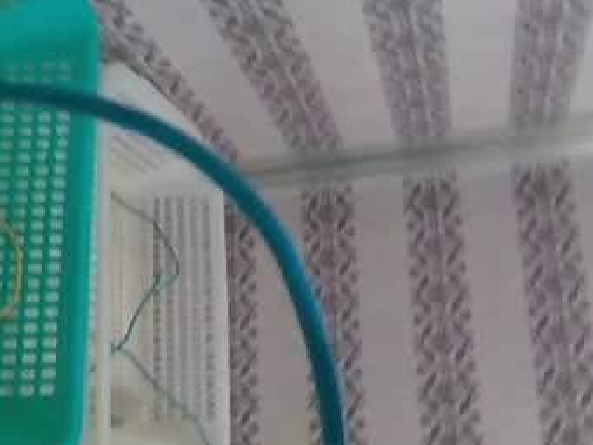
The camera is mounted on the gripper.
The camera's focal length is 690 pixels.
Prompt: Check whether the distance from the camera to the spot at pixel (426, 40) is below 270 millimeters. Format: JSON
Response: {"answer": false}

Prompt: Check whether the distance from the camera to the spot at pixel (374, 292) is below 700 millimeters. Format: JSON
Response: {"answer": false}

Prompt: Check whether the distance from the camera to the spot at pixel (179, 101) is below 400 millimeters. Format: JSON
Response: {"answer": false}

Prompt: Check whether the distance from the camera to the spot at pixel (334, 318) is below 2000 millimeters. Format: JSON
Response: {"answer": true}

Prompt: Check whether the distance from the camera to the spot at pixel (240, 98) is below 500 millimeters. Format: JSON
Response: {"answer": false}

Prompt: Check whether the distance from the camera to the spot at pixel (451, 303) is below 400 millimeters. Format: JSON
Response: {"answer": false}

